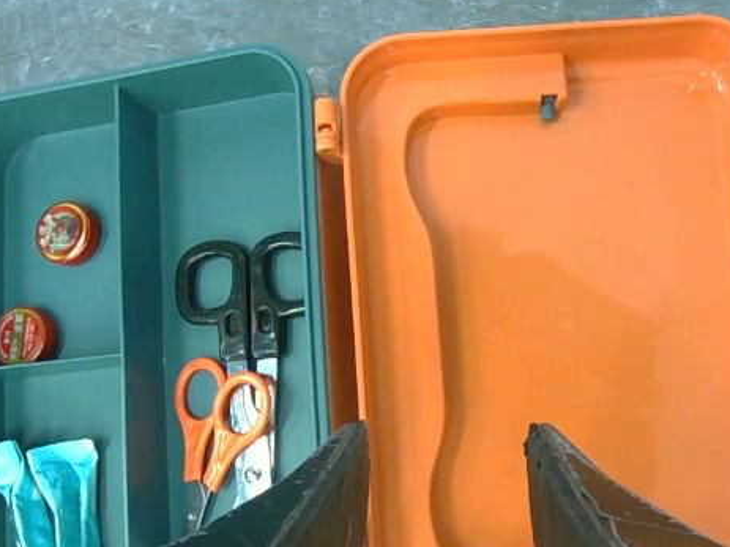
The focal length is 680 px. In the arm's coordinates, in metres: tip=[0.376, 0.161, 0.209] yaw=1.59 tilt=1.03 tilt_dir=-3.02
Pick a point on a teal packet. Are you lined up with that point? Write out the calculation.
Teal packet: at (65, 461)
Going straight down, the gripper lands at: (500, 441)
Gap right in the image ≈ -0.166 m
Gap up in the image ≈ -0.007 m
Image right, in the arm's axes = (cos(yaw), sin(yaw)) = (cos(1.59), sin(1.59)) = (-0.019, 1.000)
Image up, in the arm's axes = (-sin(yaw), cos(yaw)) = (-1.000, -0.019)
Move = gap right × image right + gap up × image up = -0.166 × (-0.019, 1.000) + (-0.007) × (-1.000, -0.019) = (0.010, -0.166) m
Goal = tip + move = (0.376, 0.161) + (0.010, -0.166) = (0.386, -0.005) m
Length of the move = √(0.010² + (-0.166)²) = 0.166 m
Lined up (within 0.02 m)? 0.166 ≥ 0.02, so no
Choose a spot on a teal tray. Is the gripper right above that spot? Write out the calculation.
Teal tray: at (171, 144)
Going straight down, the gripper lands at: (500, 441)
Gap right in the image ≈ -0.131 m
Gap up in the image ≈ 0.121 m
Image right, in the arm's axes = (cos(yaw), sin(yaw)) = (cos(1.59), sin(1.59)) = (-0.019, 1.000)
Image up, in the arm's axes = (-sin(yaw), cos(yaw)) = (-1.000, -0.019)
Move = gap right × image right + gap up × image up = -0.131 × (-0.019, 1.000) + 0.121 × (-1.000, -0.019) = (-0.119, -0.133) m
Goal = tip + move = (0.376, 0.161) + (-0.119, -0.133) = (0.257, 0.028) m
Length of the move = √((-0.119)² + (-0.133)²) = 0.178 m
Lined up (within 0.02 m)? 0.178 ≥ 0.02, so no
